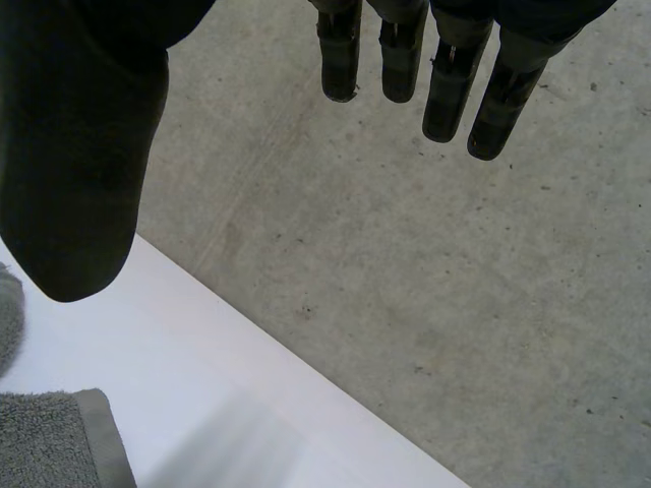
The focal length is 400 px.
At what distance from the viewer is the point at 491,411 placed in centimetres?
62.3

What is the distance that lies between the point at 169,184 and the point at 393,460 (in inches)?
22.98

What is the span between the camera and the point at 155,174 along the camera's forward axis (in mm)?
727

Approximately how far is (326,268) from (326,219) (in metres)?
0.08

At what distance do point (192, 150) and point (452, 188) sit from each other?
445 millimetres

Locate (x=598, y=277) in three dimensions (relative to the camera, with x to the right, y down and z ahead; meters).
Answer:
(0.402, 0.053, 0.577)

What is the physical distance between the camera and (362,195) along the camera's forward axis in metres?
0.65

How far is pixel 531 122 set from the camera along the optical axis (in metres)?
0.58

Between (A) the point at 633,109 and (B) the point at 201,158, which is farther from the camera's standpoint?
(B) the point at 201,158

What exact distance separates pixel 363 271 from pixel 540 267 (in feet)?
0.87

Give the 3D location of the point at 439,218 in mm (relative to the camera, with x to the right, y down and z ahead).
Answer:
(183, -35, 622)

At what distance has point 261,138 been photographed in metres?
0.68

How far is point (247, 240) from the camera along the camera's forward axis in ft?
2.28

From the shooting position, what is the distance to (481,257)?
612 mm

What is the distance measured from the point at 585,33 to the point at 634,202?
0.25 m

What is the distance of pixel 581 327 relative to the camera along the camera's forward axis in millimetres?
586

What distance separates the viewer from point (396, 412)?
0.66 meters

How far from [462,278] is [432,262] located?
0.05 meters

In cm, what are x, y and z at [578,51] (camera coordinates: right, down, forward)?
(36.5, -27.0, 56.4)
